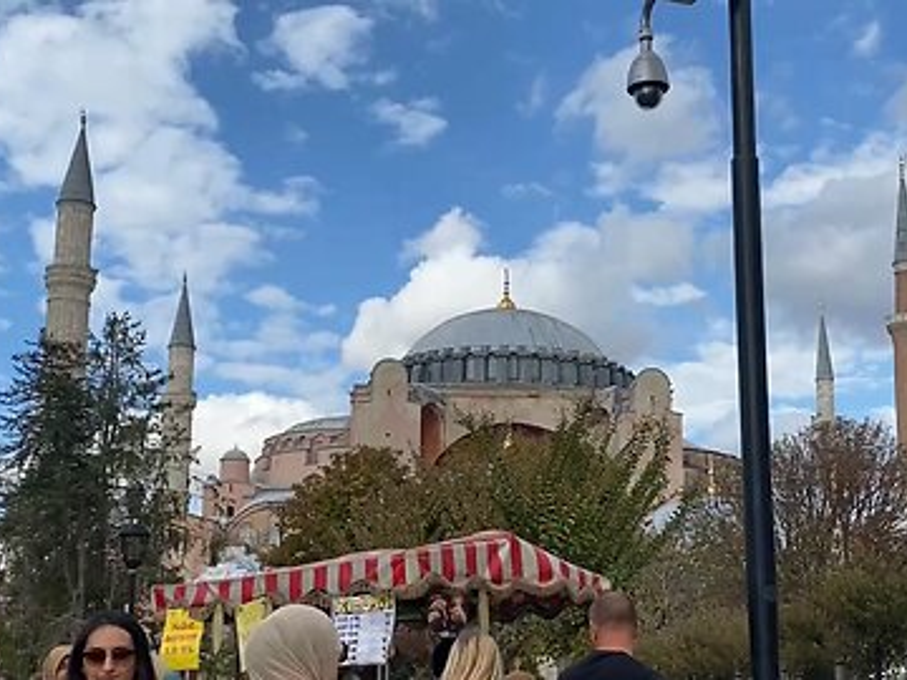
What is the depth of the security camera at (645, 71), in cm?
680.9
